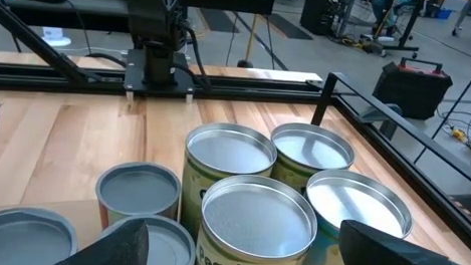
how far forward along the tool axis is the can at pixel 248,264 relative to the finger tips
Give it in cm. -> Looks like 4.6 centimetres.
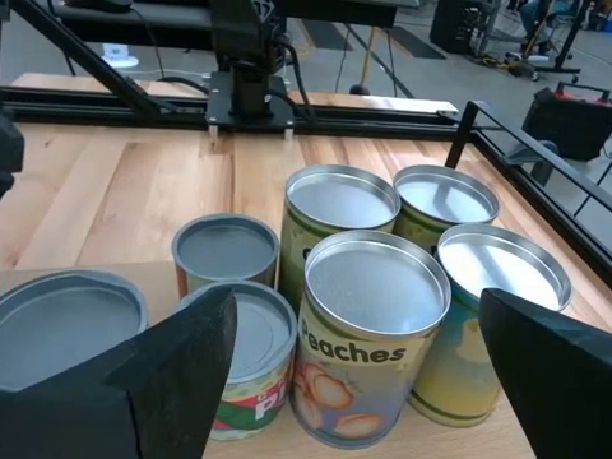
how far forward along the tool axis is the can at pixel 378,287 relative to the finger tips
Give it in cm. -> Looks like 7.3 centimetres.
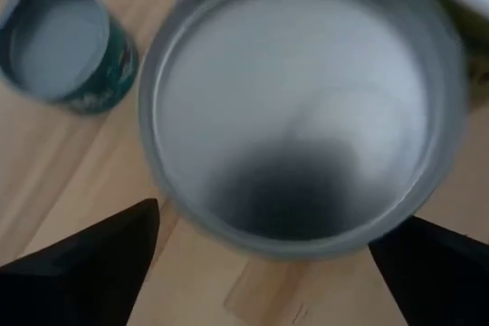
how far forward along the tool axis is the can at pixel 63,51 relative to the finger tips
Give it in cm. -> Looks like 6.6 centimetres.
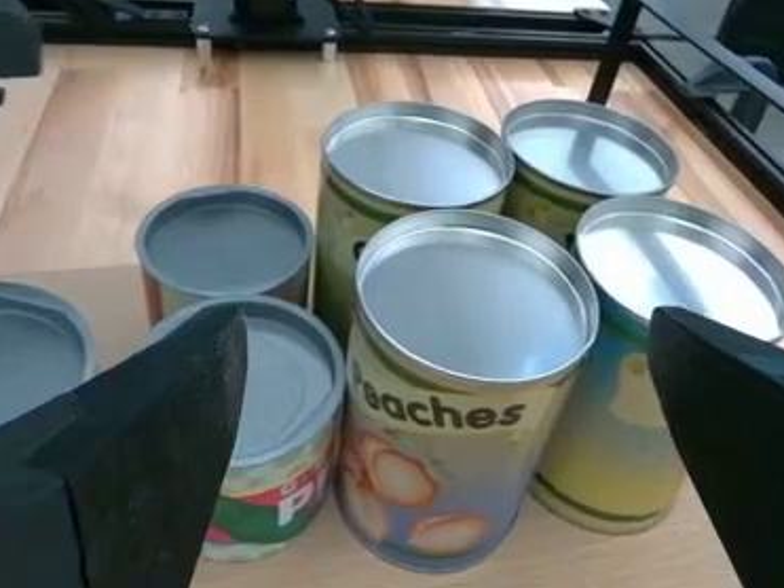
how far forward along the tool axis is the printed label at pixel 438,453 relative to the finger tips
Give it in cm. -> Looks like 5.4 centimetres.
